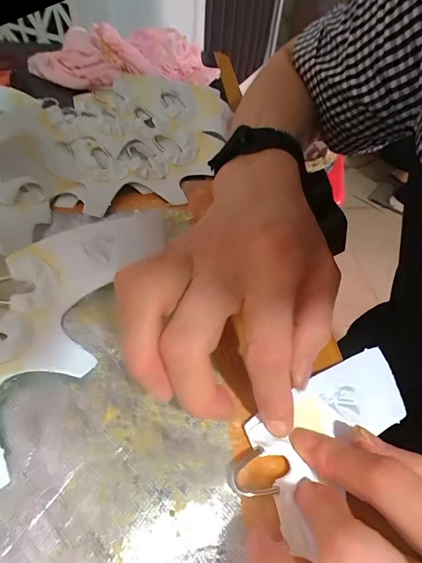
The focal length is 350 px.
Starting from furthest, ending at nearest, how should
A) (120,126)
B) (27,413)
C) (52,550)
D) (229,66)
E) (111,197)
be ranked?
(229,66) > (120,126) > (111,197) > (27,413) > (52,550)

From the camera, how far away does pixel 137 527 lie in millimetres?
140

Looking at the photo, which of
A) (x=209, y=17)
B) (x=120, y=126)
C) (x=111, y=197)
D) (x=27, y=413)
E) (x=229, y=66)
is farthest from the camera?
(x=209, y=17)

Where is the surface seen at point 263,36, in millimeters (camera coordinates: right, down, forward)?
(143, -668, 958)

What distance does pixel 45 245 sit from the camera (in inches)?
8.29

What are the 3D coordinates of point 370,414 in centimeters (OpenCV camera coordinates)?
(8.2, 6.8, 18.0)

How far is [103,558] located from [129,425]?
4.9cm

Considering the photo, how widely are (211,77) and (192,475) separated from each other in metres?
0.403

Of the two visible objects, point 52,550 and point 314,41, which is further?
point 314,41

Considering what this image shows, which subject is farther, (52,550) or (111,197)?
(111,197)

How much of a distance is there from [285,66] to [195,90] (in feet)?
0.319

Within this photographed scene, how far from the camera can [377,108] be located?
0.823ft

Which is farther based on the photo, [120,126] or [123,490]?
[120,126]

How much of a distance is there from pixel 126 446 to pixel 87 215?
0.163 metres

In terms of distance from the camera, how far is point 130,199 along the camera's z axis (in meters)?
0.274

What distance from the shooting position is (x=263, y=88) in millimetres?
355

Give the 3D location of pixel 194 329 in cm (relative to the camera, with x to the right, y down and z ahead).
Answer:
(-0.7, 1.9, 13.7)

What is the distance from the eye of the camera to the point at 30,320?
0.192 m

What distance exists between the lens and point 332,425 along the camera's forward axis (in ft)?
0.569

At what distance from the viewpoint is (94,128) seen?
29.4cm

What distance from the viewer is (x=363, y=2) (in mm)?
240

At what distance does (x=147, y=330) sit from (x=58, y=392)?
0.070 meters
